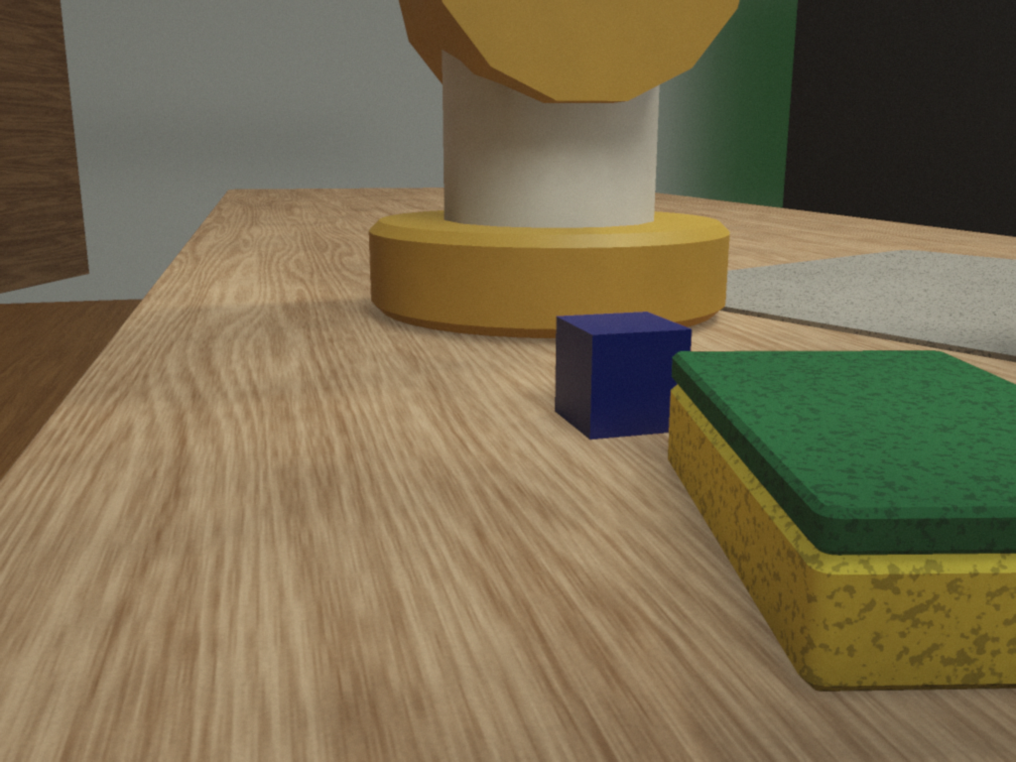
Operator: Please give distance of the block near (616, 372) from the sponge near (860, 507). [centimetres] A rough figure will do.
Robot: approximately 11 cm
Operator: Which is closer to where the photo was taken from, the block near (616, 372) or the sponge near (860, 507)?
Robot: the sponge
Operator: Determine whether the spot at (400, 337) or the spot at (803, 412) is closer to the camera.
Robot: the spot at (803, 412)
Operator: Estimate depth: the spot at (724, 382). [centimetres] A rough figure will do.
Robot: approximately 17 cm
